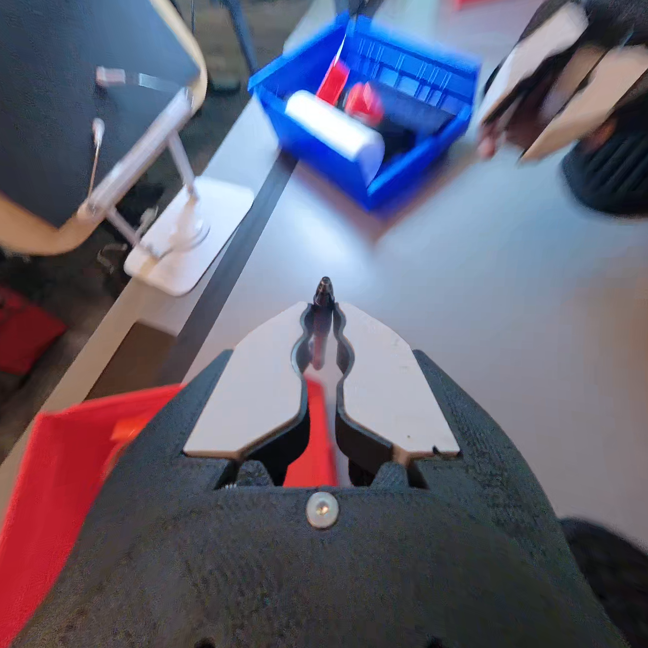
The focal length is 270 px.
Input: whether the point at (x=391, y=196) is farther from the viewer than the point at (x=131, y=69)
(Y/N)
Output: Y
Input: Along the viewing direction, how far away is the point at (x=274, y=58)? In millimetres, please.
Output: 2016 millimeters
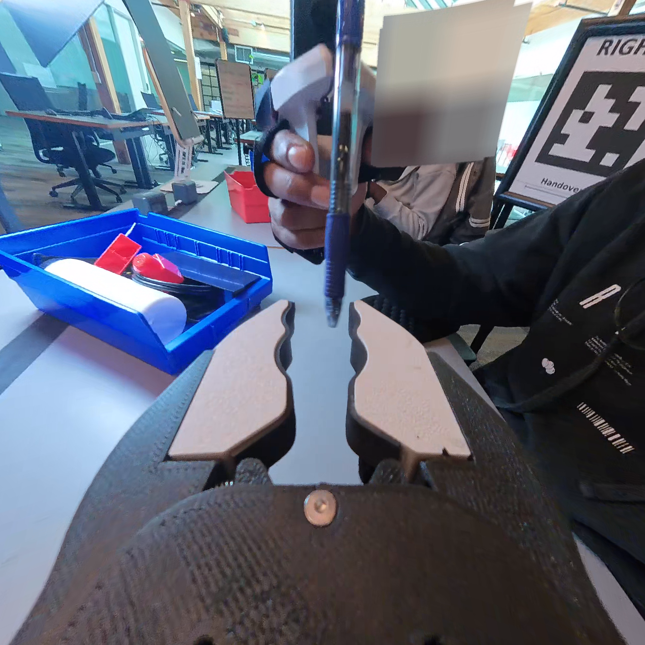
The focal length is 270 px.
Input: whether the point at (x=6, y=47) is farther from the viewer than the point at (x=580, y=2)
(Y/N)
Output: N
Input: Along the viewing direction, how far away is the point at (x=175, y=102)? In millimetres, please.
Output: 871 millimeters
